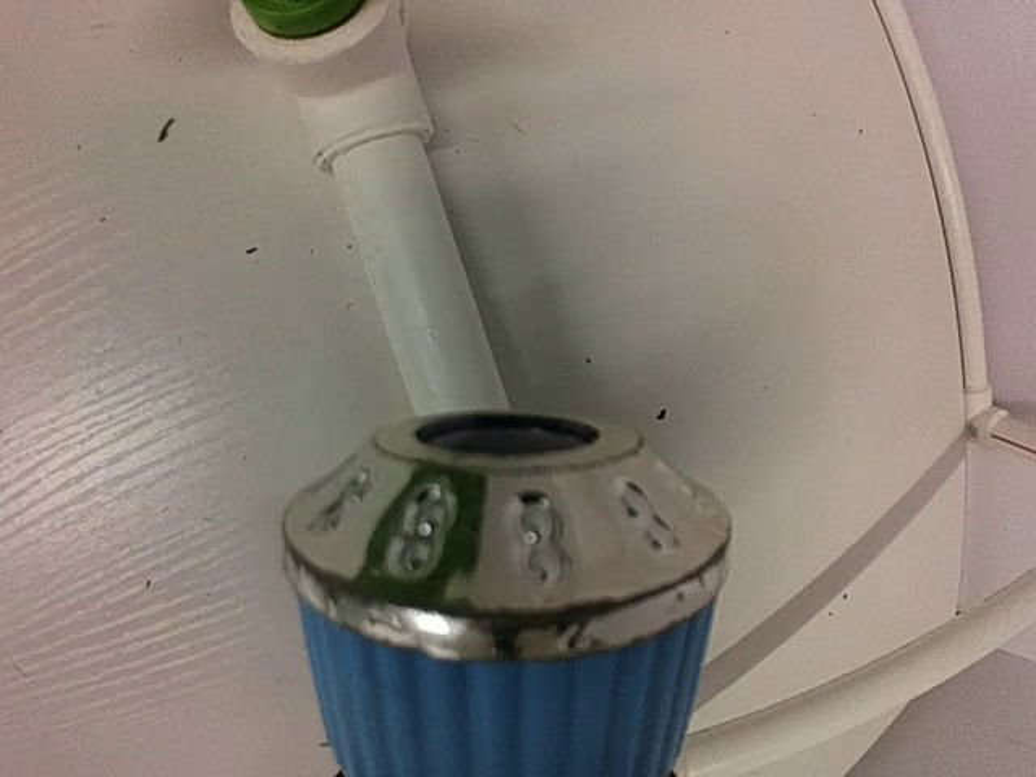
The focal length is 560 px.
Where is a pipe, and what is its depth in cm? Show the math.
Pixel: (413, 245)
Endpoints: (372, 141), (460, 408)
Size in pixels = √((460 − 372)² + (408 − 141)²) = 281 px
Actual size ≈ 7.4 cm
Distance = focal length × actual size ÷ size in pixels = 560 × 7.4 ÷ 281 = 14.7 cm
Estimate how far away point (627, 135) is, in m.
0.190
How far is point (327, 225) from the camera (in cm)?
15.1
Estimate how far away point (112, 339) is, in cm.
12.8
